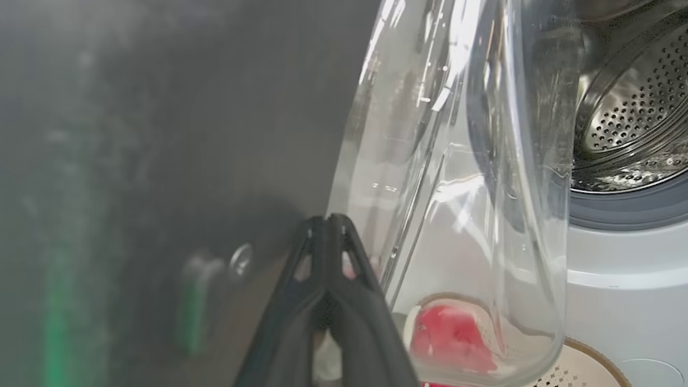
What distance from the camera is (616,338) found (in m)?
0.547

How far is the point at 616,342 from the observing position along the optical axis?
55.0cm

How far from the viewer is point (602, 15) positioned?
1.916 feet

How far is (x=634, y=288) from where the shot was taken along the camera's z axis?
1.655 ft

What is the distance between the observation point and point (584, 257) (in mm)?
522

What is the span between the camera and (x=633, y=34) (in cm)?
58.7
